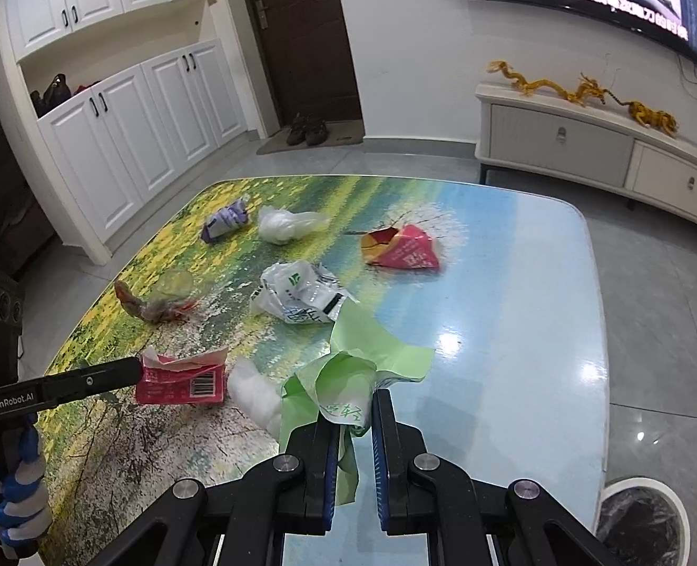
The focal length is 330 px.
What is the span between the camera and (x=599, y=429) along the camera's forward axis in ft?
0.486

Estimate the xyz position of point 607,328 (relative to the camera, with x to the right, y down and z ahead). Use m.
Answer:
(0.713, 0.104, 0.680)

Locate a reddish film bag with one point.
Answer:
(153,303)

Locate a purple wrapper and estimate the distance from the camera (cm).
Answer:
[224,221], 36.9 cm

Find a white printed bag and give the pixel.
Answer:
(301, 295)

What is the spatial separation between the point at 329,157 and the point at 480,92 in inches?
37.44

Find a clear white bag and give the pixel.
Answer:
(287, 226)

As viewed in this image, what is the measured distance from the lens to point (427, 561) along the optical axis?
122 mm

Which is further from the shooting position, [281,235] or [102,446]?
[281,235]

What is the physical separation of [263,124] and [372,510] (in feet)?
8.593

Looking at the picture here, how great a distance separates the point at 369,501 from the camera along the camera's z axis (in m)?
0.155

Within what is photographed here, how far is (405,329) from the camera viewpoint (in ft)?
0.785

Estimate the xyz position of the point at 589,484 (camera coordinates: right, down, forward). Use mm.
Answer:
(146, 117, 126)

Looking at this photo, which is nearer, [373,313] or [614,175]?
[373,313]

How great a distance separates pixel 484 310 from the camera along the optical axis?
0.236 metres

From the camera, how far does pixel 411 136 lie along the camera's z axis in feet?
5.024

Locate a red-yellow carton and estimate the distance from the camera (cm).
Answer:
(403, 252), 26.9 cm

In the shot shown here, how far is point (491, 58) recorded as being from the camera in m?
1.056

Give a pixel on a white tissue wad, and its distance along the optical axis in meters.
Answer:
(256, 392), 0.186 meters

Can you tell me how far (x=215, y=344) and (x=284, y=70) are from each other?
2.506m

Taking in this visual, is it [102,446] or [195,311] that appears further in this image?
[195,311]

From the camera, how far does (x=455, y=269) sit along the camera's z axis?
274mm

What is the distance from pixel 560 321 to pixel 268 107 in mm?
2626
